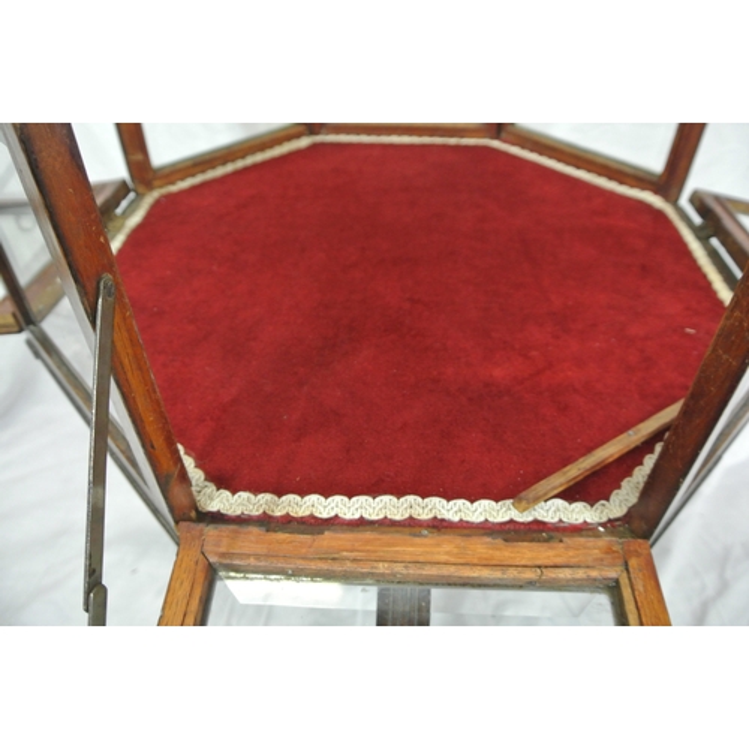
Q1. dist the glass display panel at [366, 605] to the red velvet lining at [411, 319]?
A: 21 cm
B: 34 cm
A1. A

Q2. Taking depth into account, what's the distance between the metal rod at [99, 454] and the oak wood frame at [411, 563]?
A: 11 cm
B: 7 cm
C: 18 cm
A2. C

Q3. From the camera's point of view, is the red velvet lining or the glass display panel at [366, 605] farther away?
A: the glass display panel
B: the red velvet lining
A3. B

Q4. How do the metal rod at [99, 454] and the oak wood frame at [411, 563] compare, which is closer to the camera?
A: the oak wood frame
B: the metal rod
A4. B

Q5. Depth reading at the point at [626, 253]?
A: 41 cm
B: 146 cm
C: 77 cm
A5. C

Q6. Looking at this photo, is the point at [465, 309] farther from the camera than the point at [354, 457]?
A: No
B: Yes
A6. B

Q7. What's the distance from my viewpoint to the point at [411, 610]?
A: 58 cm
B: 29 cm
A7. A

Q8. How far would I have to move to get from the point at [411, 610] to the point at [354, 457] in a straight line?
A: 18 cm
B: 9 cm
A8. B

